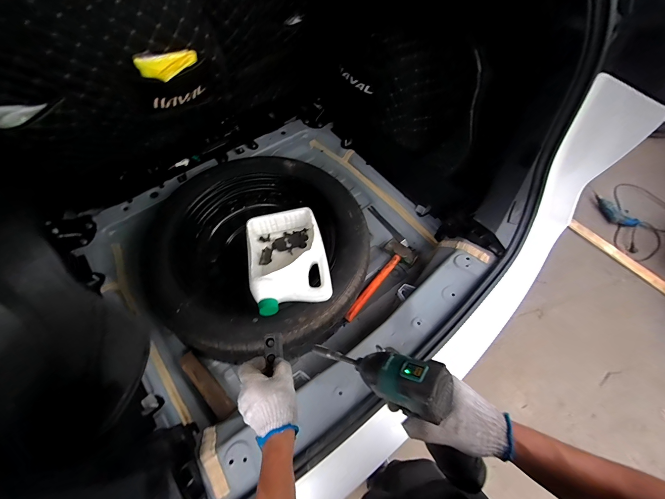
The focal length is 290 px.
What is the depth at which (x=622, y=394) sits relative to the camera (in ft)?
4.590

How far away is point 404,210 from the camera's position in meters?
1.073

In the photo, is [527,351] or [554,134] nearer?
[554,134]

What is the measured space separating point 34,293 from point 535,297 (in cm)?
186.9

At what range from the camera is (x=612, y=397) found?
4.527 feet

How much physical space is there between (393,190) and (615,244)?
162.2 centimetres

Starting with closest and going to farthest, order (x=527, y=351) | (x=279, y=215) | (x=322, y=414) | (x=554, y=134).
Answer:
1. (x=322, y=414)
2. (x=554, y=134)
3. (x=279, y=215)
4. (x=527, y=351)

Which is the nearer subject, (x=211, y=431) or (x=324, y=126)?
(x=211, y=431)

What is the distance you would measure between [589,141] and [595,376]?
1274 millimetres

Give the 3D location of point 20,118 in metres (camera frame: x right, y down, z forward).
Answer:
(-0.626, -0.263, 0.591)

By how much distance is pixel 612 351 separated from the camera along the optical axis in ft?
5.011

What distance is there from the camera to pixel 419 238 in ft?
3.363

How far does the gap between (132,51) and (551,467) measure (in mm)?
971

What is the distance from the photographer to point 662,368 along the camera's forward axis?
149.0 cm

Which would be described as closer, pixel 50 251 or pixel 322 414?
pixel 50 251

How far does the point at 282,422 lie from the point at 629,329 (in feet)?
6.614

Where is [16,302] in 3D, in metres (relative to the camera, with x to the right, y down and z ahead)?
(-0.388, 0.065, 0.362)

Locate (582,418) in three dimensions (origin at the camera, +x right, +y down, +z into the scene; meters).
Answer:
(1.017, 0.689, 1.196)

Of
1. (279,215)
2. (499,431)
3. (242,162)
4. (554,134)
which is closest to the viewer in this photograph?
(499,431)

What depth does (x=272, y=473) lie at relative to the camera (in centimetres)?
37.8

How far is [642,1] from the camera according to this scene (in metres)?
0.517

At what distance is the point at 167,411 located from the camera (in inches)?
28.78

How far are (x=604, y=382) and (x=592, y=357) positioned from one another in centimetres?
11.3
